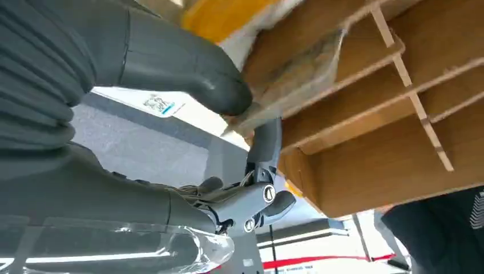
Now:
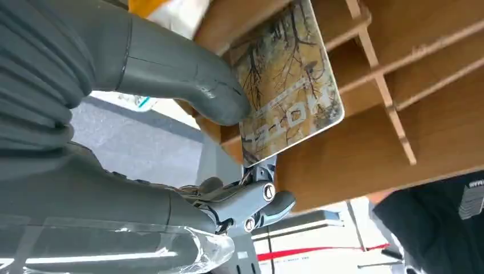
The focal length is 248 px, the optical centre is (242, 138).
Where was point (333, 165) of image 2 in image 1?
[352, 171]
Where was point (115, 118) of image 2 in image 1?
[123, 123]
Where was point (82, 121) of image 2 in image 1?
[90, 126]
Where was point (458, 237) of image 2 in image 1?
[470, 248]
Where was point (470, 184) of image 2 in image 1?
[481, 194]
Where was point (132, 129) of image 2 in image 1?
[139, 135]
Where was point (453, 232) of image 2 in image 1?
[465, 242]
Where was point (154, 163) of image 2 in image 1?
[159, 169]
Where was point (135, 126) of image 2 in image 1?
[142, 132]
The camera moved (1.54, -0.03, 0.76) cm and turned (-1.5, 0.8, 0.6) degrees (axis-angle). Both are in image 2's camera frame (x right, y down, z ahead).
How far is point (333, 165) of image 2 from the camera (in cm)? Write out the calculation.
Same point in image 1: (352, 171)
Lens distortion: small
Without the rotation = (352, 171) rotated by (1.5, -0.8, -0.6) degrees = (348, 163)
Parallax in x = 348 - 333 = 15 px
Pixels from centre = 348 - 242 = 106 px
Depth = (focal length × move right - pixels from centre × move ahead) / parallax = (248 × 1.54 - 106 × 0.76) / 15 = (381.92 - 80.56) / 15 = 301.36 / 15 = 20.1 cm
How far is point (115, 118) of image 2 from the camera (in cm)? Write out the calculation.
Same point in image 1: (123, 123)
Lens distortion: small
Without the rotation = (123, 123) rotated by (1.5, -0.8, -0.6) degrees = (118, 118)
Parallax in x = 118 - 115 = 3 px, too small to triangulate
Depth by eye ≈ 154.0 cm
